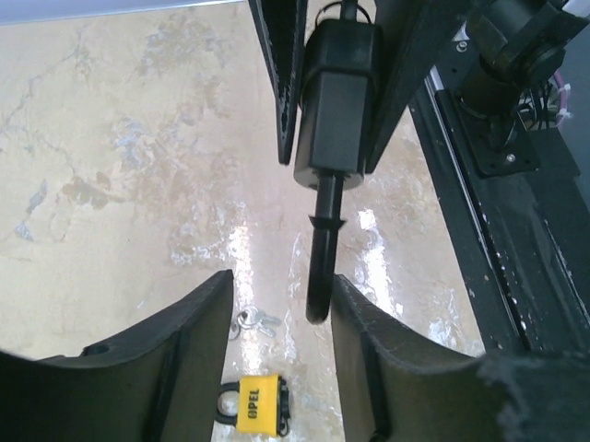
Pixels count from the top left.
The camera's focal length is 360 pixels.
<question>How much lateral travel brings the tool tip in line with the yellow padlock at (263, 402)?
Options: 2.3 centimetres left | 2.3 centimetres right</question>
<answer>2.3 centimetres left</answer>
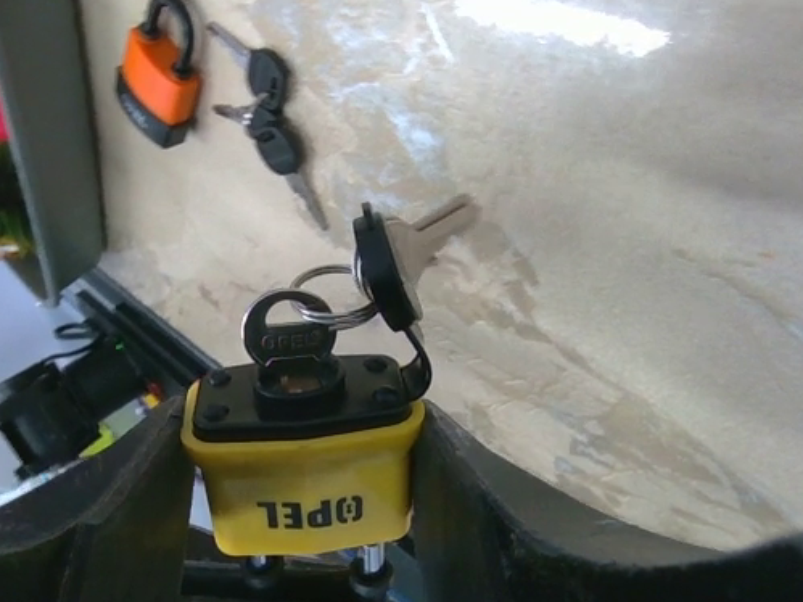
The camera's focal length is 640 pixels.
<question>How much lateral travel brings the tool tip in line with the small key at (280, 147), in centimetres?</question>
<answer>1.1 centimetres left</answer>
